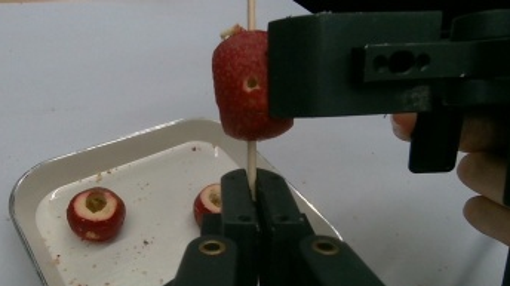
the red fruit @ (95,211) grasp width (m): 0.029
lens-to-red fruit @ (95,211) distance (m): 0.169
the white tray @ (156,166) camera depth (m): 0.219
